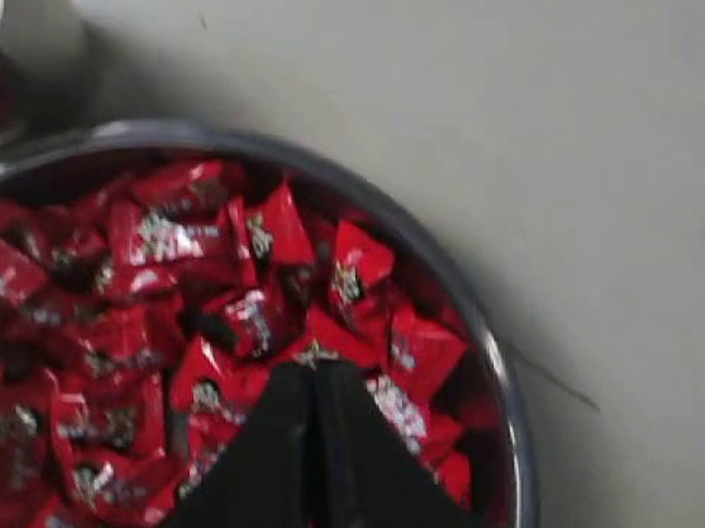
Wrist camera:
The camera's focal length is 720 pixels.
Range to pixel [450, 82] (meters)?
Roughly 0.261 m.
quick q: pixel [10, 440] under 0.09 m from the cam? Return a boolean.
False
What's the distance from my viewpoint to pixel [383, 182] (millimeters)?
It's about 259 mm away.
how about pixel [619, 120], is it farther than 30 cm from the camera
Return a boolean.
False
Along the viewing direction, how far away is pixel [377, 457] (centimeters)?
Close to 8.7 cm.
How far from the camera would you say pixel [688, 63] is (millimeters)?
Its depth is about 262 mm.
